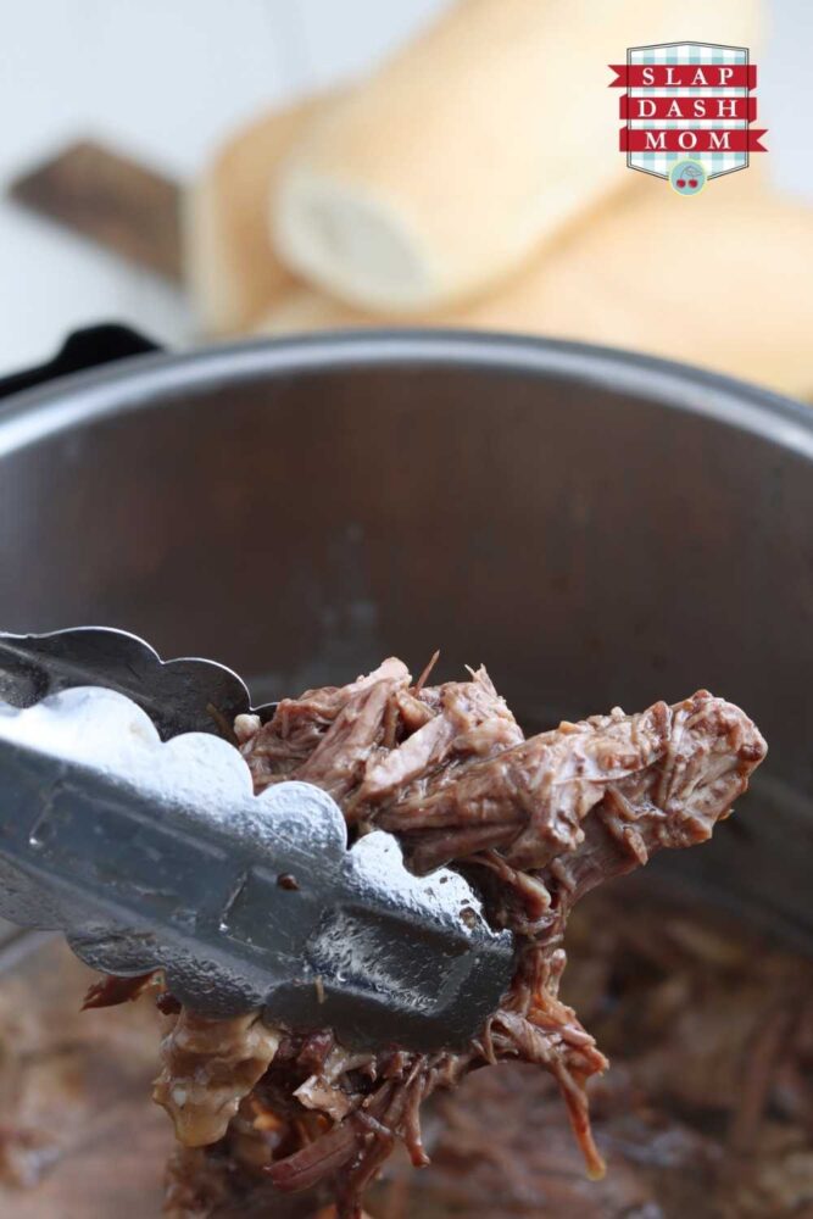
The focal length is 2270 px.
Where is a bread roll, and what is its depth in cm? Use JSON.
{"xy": [238, 223], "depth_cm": 74.6}
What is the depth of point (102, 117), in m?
0.945
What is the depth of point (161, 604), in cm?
54.7
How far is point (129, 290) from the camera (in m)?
0.866
